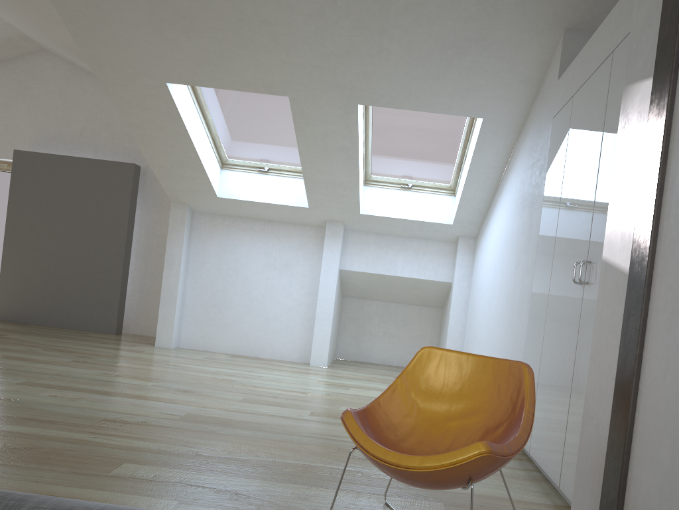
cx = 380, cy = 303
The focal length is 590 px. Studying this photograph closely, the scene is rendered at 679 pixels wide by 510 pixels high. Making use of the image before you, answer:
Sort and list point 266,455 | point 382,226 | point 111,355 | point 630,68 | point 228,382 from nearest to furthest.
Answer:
point 630,68, point 266,455, point 228,382, point 111,355, point 382,226

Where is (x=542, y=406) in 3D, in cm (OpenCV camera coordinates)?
(94, 59, 340)

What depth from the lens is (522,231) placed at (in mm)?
4509

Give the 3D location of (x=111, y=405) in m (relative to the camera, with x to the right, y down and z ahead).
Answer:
(-1.75, 0.66, 3.83)

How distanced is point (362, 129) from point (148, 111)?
1.97 m

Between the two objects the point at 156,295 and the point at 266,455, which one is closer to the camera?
the point at 266,455

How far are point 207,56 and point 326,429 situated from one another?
9.96 feet

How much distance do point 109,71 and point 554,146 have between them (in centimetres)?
368

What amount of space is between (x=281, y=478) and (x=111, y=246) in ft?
19.5

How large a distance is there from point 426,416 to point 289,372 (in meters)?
3.90

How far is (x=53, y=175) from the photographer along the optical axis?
7.68 meters

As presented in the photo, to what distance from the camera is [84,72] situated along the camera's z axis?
7.97 metres

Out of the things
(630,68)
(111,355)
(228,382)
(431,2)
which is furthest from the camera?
(111,355)

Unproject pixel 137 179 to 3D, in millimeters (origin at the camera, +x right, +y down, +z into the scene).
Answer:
(-3209, -1641, 7784)

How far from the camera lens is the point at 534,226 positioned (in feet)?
13.7

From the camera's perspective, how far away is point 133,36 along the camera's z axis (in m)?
4.51

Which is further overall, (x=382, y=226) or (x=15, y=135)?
(x=15, y=135)

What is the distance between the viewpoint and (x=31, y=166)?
768 cm

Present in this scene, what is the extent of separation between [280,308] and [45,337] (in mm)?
2623

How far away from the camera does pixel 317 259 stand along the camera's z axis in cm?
708

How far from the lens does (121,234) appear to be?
7666 mm

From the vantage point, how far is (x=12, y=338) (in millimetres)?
6268

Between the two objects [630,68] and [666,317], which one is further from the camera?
[630,68]
